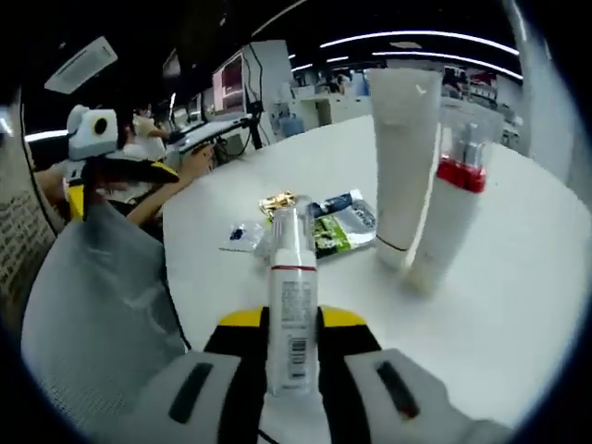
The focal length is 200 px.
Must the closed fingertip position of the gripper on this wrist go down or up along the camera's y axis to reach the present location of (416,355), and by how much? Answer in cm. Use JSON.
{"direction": "down", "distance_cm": 5.9}

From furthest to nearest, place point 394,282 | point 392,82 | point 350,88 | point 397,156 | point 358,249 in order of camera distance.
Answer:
1. point 350,88
2. point 358,249
3. point 394,282
4. point 397,156
5. point 392,82

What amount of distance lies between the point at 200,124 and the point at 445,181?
1631 mm

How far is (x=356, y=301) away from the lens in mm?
173

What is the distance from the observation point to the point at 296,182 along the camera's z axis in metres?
0.392

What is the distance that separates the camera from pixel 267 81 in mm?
3745

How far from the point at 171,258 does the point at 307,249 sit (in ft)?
0.905

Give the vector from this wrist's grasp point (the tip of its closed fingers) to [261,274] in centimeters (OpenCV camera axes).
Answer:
(-5.0, 0.8, 9.8)

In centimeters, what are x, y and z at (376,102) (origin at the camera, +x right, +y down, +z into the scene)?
(6.2, -9.0, 11.7)

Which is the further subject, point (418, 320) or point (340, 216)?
point (340, 216)

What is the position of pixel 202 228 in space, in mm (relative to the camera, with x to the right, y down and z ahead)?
(-169, 13, 332)

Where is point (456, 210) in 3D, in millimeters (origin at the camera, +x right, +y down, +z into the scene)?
(106, -7, 94)

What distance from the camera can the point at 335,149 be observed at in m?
0.516

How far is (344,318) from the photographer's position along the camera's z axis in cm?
9.2

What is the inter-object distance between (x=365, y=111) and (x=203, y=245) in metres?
2.763

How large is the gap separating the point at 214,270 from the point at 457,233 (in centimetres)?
27.1

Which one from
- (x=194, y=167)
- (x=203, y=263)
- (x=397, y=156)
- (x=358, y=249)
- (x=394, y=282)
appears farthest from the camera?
(x=194, y=167)

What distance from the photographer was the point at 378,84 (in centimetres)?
10.6

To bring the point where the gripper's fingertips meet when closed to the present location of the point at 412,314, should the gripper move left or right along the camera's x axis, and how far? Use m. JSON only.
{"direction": "right", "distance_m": 0.100}

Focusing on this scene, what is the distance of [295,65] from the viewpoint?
3955mm

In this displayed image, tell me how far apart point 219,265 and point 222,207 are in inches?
6.38

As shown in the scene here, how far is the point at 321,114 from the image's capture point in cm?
349.5

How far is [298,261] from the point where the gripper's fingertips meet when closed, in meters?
0.037

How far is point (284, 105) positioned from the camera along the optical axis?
3.650 metres

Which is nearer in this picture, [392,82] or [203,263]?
[392,82]

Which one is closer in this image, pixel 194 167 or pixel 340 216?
pixel 340 216

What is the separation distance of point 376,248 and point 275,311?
14.7cm
